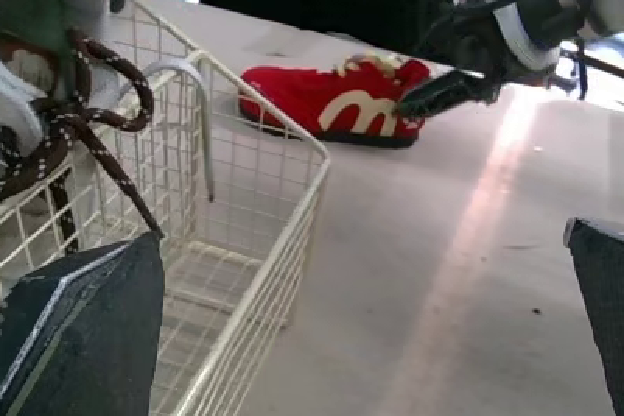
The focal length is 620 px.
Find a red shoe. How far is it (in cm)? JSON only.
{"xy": [343, 105], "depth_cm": 48.8}
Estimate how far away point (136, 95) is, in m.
0.218
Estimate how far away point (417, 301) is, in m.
0.363
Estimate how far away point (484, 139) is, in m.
0.547
